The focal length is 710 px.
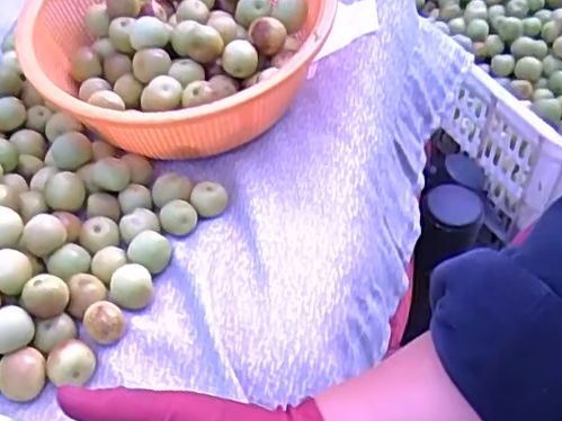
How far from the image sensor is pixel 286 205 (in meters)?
0.55

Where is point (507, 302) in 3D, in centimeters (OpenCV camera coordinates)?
(9.7, 3.9, 30.6)

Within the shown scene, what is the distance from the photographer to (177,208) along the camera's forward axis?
0.54 metres

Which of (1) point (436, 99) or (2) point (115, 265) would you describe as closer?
(2) point (115, 265)

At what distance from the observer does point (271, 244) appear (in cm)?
52.4

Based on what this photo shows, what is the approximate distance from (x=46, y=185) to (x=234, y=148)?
6.23 inches

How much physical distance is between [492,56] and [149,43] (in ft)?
1.79

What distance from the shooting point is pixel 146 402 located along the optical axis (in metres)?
0.33

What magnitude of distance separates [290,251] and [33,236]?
0.618 ft

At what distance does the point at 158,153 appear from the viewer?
593 mm

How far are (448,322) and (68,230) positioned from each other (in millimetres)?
320

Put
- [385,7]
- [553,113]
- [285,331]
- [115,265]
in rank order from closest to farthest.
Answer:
[285,331]
[115,265]
[385,7]
[553,113]

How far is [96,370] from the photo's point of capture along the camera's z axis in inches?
18.70

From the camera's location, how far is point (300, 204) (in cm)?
54.8

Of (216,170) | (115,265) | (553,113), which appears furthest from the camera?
(553,113)

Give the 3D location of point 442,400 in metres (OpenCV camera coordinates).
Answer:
(0.070, 0.082, 0.308)

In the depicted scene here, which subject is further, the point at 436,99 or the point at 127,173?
the point at 436,99

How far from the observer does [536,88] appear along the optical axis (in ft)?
3.17

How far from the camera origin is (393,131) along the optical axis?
633mm

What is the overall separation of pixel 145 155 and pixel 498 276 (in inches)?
14.28

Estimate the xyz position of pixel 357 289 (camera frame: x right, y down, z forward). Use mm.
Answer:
(55, 57, 510)

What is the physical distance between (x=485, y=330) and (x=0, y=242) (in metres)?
0.35

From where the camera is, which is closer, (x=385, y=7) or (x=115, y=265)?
(x=115, y=265)
